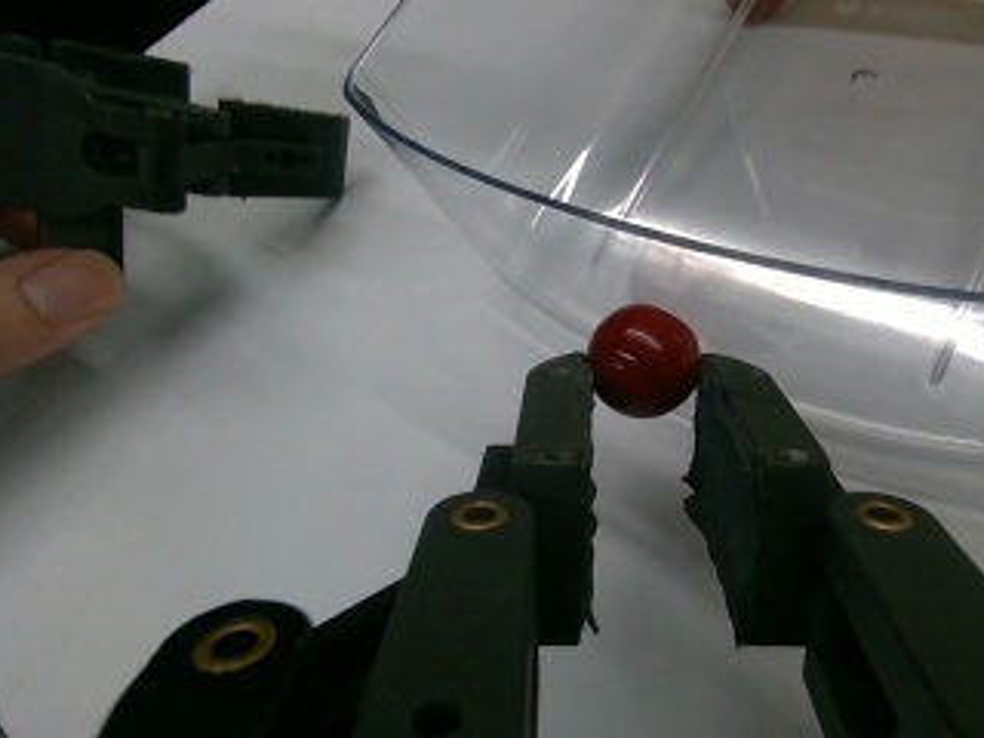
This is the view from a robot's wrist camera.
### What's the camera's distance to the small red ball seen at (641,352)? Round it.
9cm

